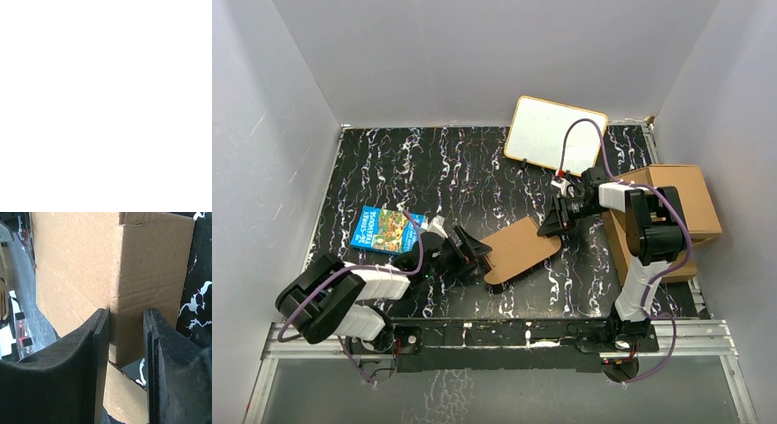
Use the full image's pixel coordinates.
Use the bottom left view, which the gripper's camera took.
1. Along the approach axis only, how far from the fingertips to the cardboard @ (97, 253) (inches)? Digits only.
1.0
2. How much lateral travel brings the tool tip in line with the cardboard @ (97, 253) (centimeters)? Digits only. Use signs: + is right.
-1.7
